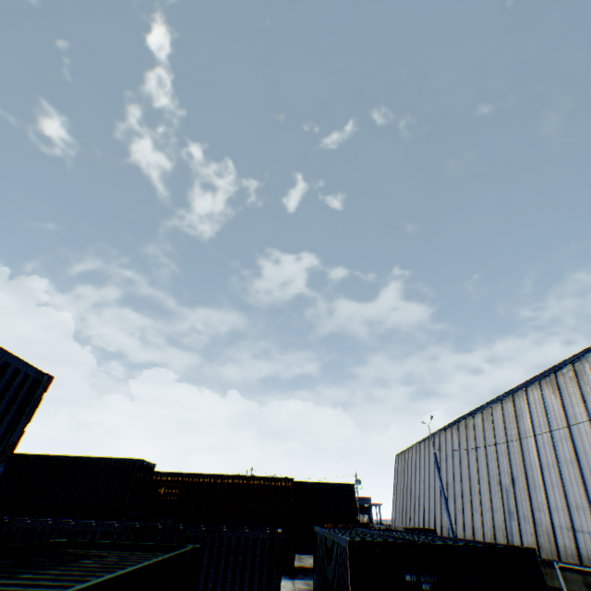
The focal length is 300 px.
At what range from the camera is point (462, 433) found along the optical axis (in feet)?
93.1

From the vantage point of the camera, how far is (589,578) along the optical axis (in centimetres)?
1420

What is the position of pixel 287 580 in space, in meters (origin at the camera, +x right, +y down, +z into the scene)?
(-0.52, 18.74, 19.44)

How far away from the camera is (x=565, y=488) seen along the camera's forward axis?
647 inches

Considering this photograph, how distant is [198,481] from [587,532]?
982 inches

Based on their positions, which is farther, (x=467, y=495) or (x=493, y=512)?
(x=467, y=495)

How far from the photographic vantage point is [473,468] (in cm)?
2531

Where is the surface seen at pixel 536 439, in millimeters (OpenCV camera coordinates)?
(15709, 9377, 19297)

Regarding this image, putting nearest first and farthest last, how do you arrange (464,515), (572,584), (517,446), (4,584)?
(4,584)
(572,584)
(517,446)
(464,515)

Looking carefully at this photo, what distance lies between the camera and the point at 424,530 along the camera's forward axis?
23.3 metres

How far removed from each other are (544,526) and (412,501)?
2209cm

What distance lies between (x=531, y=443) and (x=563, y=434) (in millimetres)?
2804

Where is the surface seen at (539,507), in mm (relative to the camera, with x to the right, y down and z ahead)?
(14710, 12764, 17797)

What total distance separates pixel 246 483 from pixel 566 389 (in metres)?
23.8

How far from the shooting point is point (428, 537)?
494 inches

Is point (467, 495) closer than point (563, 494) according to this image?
No

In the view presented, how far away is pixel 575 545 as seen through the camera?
1508cm

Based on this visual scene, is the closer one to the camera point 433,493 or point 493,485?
point 493,485

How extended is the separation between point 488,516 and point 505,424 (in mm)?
6915

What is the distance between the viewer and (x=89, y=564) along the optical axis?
3826 millimetres

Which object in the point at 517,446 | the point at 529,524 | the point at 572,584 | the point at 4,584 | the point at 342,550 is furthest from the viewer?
the point at 517,446

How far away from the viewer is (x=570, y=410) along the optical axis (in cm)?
1728

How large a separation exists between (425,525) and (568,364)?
23.5 metres
